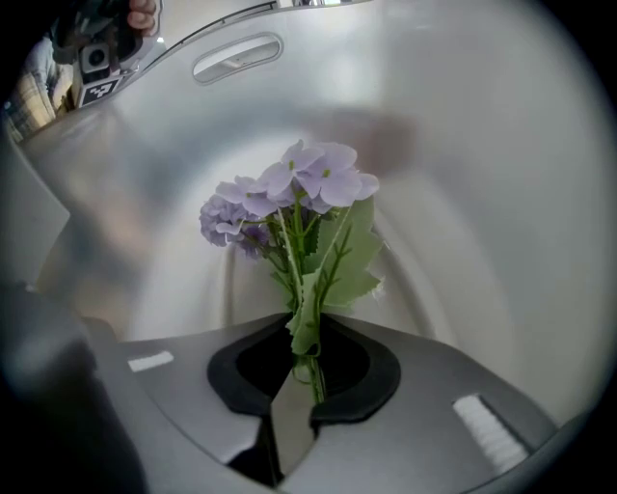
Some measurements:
Can you tell how far the flowers at <288, 192> is from the camera? A rough figure will do. Answer: about 9 cm
The spot at pixel <248, 336>: more than 4 cm from the lens or not? Yes or no? Answer: yes
In this picture, how far from the camera is the spot at pixel <259, 191>? A rough figure will do. Answer: about 10 cm
Camera distance of the spot at pixel <286, 219>? A rough figure will do. Answer: about 10 cm
distance from camera to the spot at pixel <207, 210>? A rough figure will do. Answer: about 11 cm
Find the depth of the spot at pixel <287, 198>. A rough figure will do. Answer: about 9 cm
